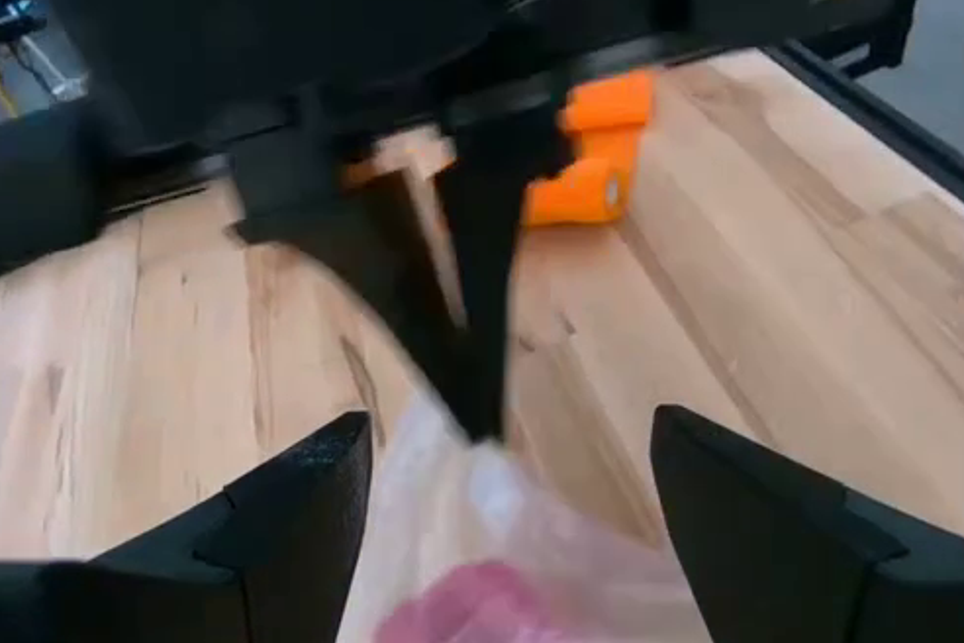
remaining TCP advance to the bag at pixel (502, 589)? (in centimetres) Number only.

10.6

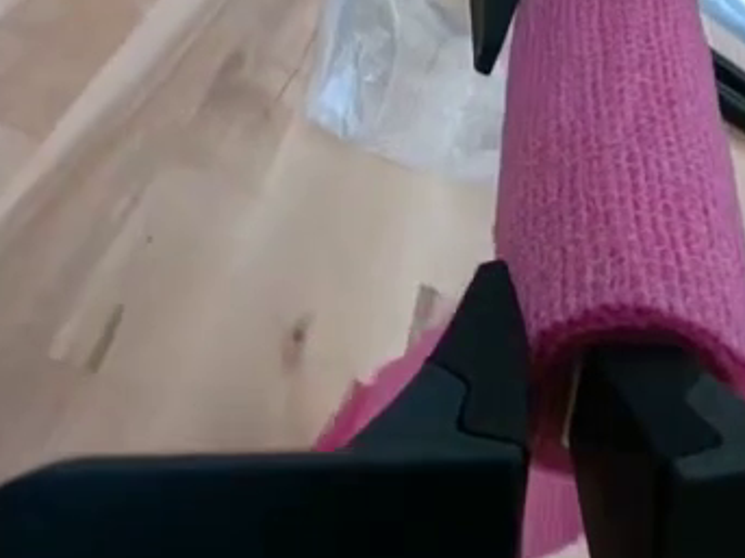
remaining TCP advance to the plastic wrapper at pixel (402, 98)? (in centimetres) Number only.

31.6

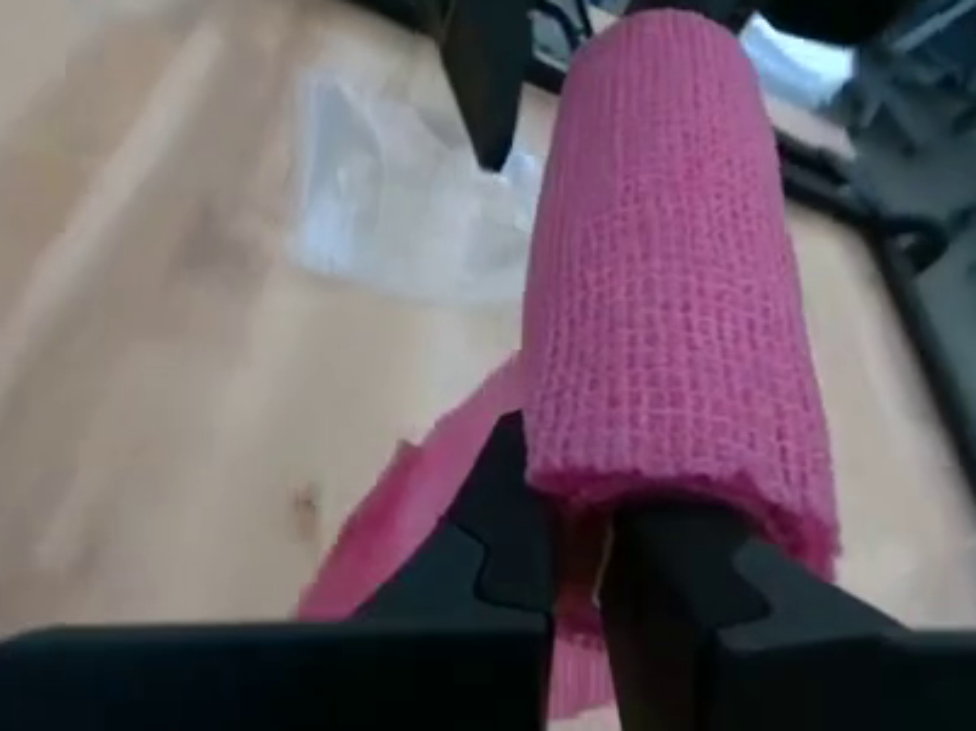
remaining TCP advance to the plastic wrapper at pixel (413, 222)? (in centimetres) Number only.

32.2

